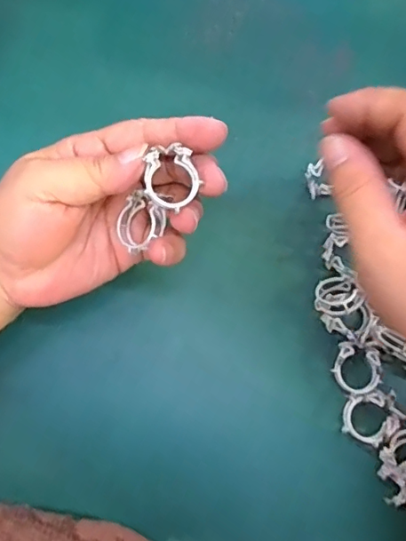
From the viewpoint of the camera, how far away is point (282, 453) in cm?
30.9

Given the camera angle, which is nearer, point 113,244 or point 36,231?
point 36,231

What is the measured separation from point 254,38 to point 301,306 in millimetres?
200

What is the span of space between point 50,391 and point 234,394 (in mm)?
107

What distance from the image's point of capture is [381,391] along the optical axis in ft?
1.008

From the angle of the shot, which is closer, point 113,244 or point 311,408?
point 113,244

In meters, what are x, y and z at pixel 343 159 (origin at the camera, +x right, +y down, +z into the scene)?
(0.058, -0.047, 0.213)

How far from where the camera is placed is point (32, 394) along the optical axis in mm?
306

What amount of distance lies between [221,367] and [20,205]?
157 millimetres

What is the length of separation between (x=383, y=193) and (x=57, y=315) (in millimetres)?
203

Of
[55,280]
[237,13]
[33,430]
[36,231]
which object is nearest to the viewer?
[36,231]

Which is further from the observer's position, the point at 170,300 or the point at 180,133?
the point at 170,300

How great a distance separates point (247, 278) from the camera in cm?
32.4

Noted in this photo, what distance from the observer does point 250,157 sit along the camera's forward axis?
1.122 feet

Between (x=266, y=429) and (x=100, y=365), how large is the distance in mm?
102

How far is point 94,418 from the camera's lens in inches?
12.15

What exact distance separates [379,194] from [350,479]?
0.576 feet

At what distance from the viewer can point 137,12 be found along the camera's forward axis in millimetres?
368

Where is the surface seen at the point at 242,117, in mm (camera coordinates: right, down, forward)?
(28, -108, 350)

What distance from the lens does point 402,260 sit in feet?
0.640

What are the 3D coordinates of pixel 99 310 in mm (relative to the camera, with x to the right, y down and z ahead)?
(-65, 23, 319)

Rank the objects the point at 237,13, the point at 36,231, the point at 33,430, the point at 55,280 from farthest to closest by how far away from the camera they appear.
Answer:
the point at 237,13
the point at 33,430
the point at 55,280
the point at 36,231

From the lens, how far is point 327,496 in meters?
0.307
